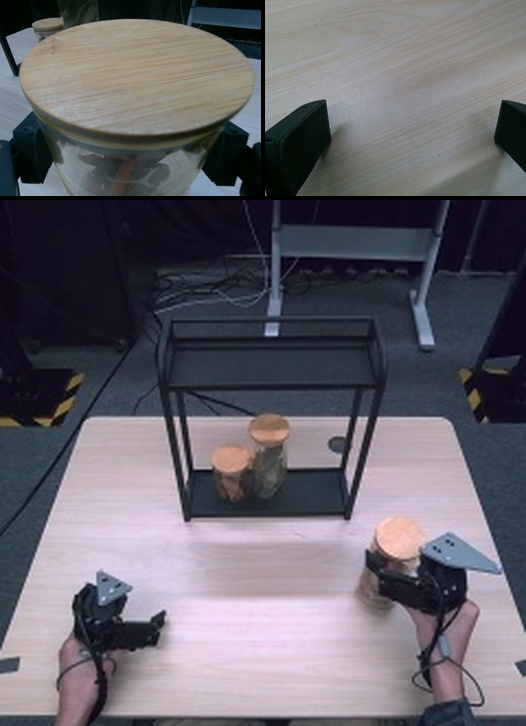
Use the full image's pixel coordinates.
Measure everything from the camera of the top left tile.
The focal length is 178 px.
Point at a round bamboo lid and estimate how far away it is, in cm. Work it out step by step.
Position in the image: (136, 73)
Edge pixels: (22, 87), (253, 76)
Size in the image = sqrt((253 - 22)^2 + (87 - 76)^2) = 231 px
True size ≈ 6.8 cm
Distance from the camera = focal length * true size / size in the image = 178 * 6.8 / 231 = 5.2 cm
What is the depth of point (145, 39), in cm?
7.2
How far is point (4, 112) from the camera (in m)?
0.301
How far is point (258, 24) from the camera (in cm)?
151.8
